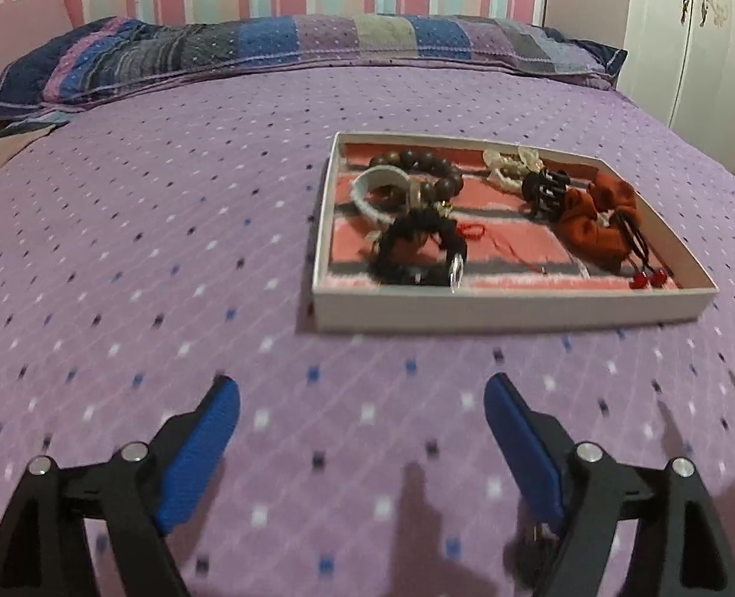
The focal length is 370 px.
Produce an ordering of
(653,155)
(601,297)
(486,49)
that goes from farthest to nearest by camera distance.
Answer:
(486,49) > (653,155) > (601,297)

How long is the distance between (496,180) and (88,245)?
41.7 cm

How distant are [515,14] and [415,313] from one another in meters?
1.824

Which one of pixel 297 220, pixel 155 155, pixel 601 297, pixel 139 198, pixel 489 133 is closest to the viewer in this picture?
pixel 601 297

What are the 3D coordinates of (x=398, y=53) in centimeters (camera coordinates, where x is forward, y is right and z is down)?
(83.5, 8.8, -66.1)

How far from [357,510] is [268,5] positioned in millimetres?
1701

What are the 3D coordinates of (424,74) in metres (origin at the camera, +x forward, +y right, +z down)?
(0.781, 0.144, -0.553)

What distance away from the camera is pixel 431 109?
21.17 inches

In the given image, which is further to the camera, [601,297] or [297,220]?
[297,220]

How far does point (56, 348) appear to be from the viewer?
0.190 metres

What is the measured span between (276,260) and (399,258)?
3.52 inches

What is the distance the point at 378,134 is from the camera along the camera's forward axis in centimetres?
36.4

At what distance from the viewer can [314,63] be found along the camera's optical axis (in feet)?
2.655

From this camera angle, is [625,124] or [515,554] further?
[625,124]

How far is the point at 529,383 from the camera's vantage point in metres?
0.192

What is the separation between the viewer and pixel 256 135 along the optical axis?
1.468 feet

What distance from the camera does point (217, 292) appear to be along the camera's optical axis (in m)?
0.238

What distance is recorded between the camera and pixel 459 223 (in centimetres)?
30.3

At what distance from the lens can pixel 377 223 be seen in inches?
10.75

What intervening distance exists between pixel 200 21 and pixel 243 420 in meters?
1.698

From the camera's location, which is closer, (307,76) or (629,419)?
(629,419)

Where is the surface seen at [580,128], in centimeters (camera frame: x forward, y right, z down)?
(55.0, 40.4, -31.0)

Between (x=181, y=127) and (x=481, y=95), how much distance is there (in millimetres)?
593
